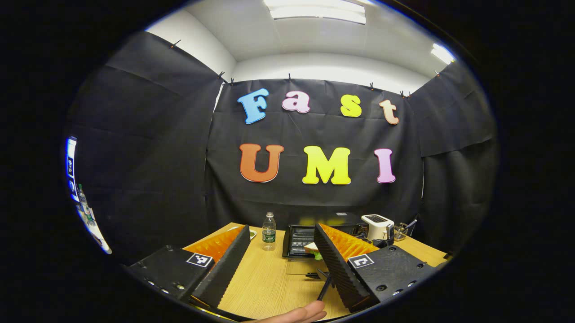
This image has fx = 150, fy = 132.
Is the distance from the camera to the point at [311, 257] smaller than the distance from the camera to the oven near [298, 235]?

Yes

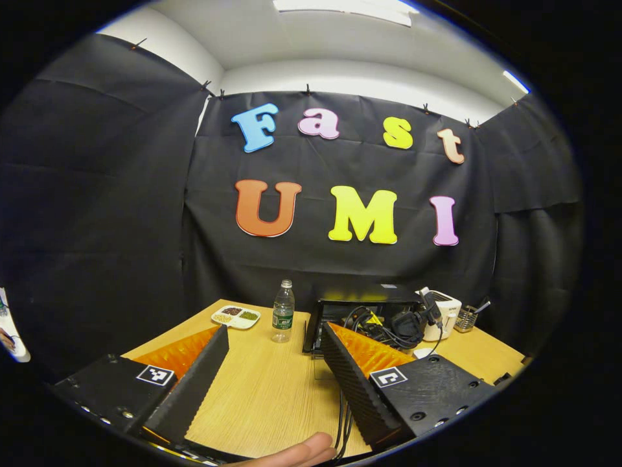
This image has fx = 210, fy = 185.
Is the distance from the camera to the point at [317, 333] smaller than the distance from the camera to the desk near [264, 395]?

No

